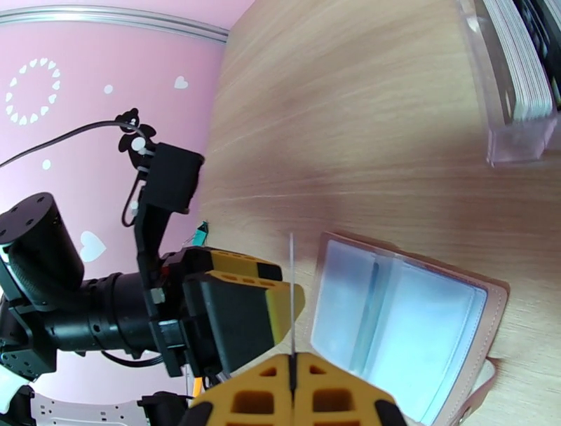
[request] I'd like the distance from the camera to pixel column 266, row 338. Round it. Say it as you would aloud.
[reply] sixteen centimetres
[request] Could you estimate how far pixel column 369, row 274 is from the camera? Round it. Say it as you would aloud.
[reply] twenty centimetres
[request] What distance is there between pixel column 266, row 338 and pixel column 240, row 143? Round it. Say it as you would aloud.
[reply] thirty-three centimetres
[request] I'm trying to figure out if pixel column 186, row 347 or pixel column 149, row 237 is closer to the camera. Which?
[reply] pixel column 186, row 347
